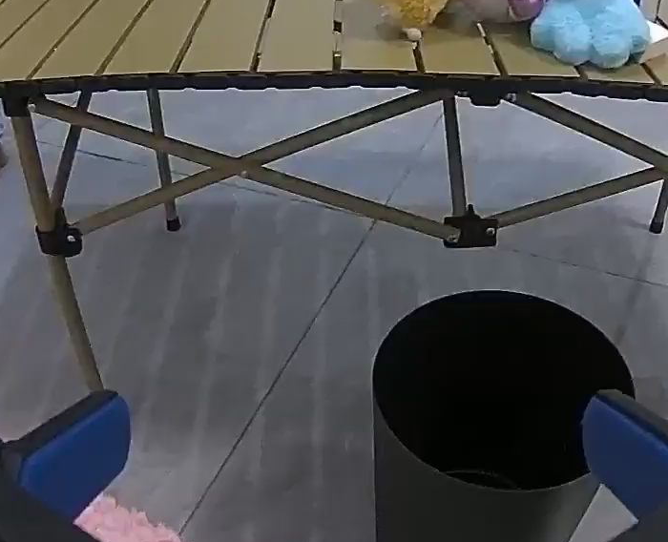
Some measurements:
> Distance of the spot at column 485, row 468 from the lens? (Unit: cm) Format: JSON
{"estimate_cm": 77.5}
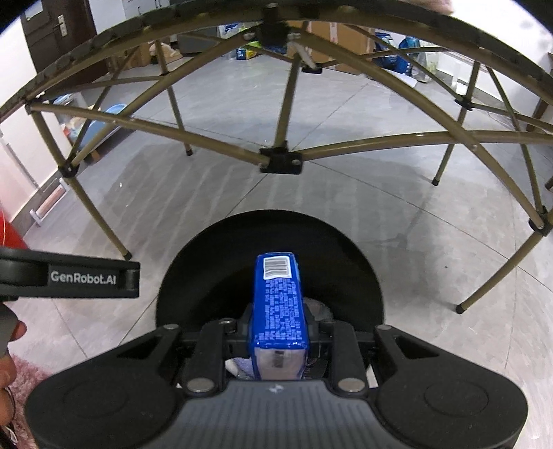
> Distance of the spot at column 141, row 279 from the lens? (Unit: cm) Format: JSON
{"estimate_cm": 56.5}
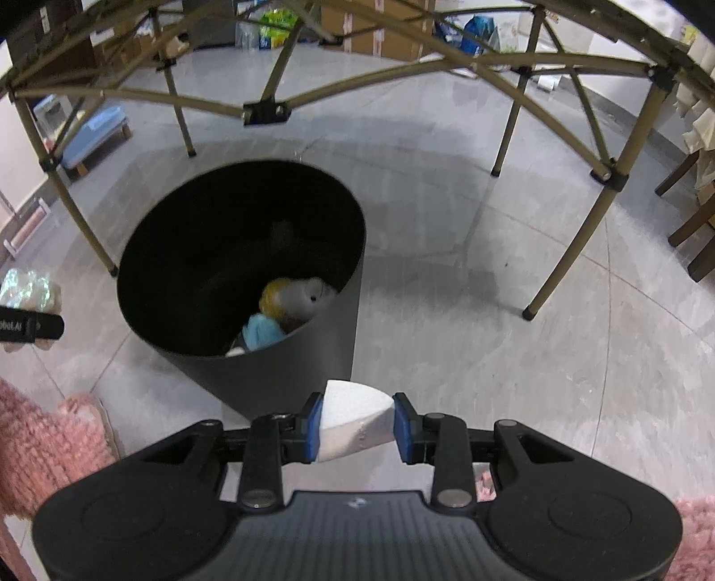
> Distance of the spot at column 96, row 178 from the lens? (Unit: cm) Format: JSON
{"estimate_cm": 76.7}
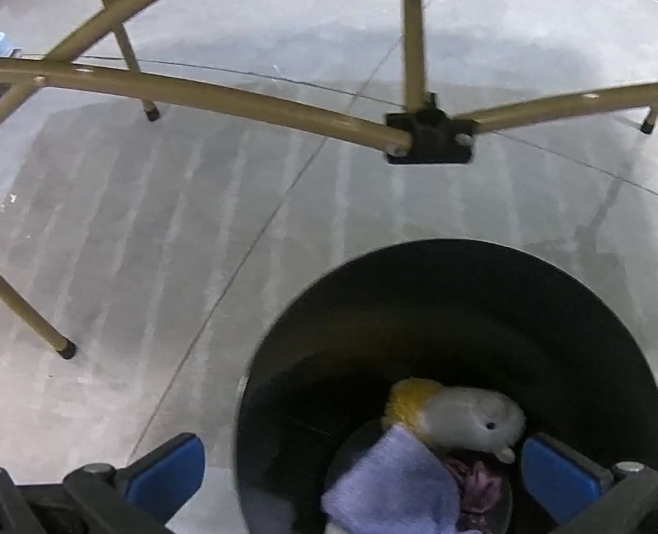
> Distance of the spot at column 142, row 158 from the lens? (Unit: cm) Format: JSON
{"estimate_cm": 74.9}
